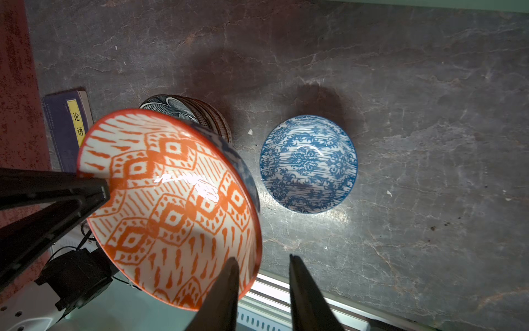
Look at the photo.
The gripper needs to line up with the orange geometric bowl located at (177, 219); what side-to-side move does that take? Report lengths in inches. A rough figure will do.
3 inches left
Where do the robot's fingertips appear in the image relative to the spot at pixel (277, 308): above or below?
above
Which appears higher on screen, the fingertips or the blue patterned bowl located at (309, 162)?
the blue patterned bowl located at (309, 162)
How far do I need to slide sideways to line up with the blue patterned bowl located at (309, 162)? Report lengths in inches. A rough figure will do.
3 inches right
